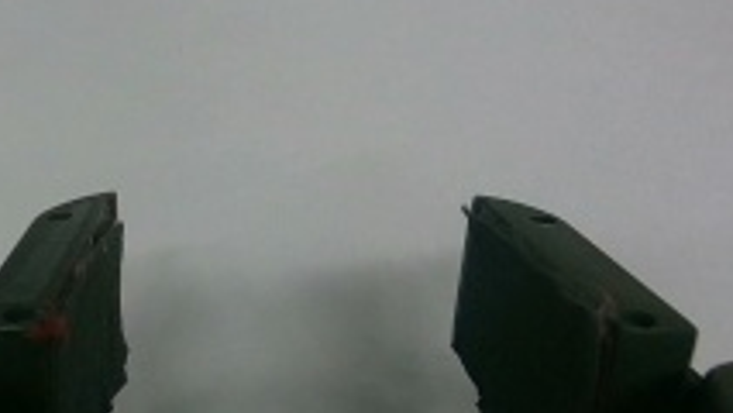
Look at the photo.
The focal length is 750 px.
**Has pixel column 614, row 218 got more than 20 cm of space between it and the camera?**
no

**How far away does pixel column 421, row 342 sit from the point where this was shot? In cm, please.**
11.0 cm

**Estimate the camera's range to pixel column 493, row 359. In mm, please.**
90 mm

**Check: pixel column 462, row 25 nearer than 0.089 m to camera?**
no

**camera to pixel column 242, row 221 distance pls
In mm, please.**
126 mm

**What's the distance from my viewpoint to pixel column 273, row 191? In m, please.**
0.132 m

